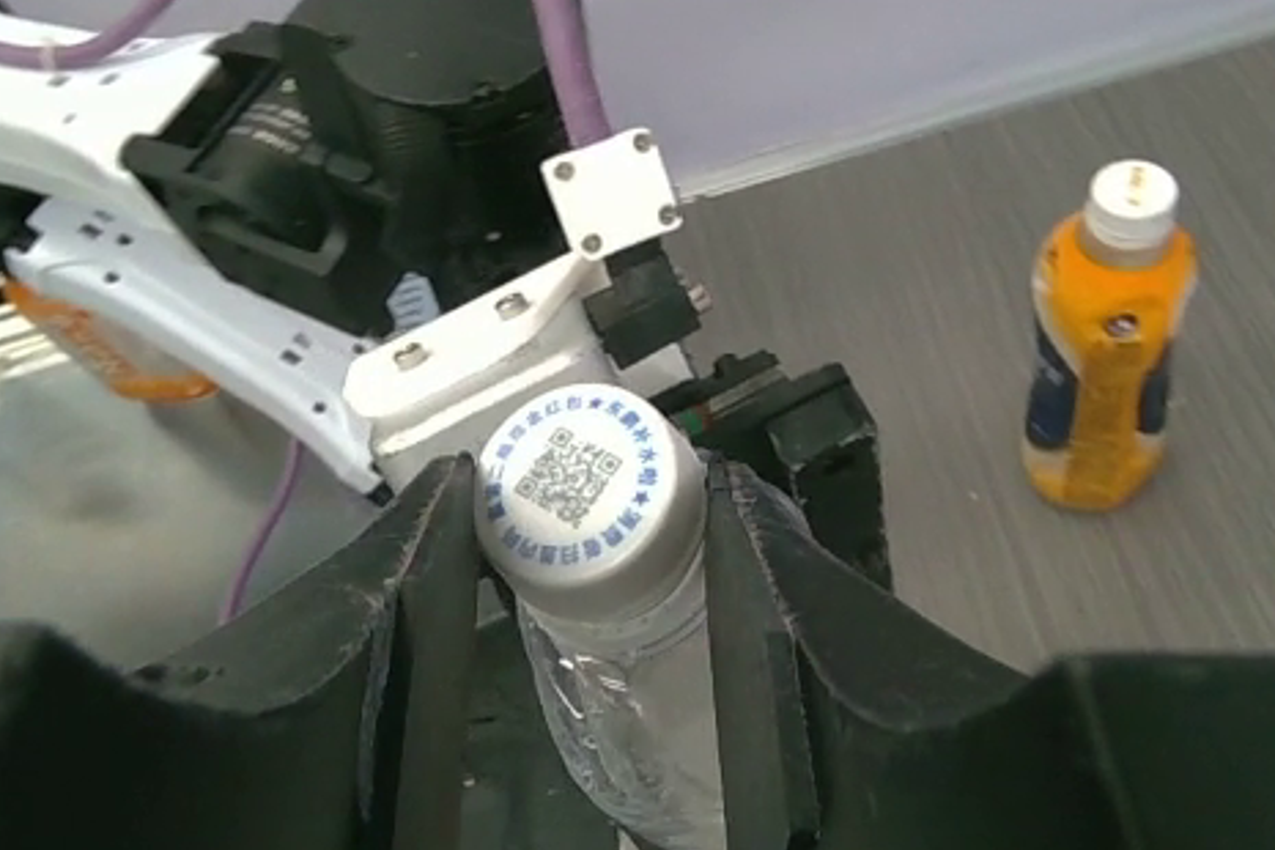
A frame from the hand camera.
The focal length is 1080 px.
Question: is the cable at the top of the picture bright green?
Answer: no, it's purple

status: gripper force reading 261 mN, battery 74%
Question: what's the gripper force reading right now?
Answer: 261 mN

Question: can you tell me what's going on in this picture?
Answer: a dark gripper is holding a clear bottle with a printed cap, with white robot arm parts behind it and an orange drink bottle standing on the grey floor to the right.

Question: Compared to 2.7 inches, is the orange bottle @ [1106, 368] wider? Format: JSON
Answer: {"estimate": false}

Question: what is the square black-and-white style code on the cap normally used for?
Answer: it's normally scanned with a phone or reader to open a link or get information.

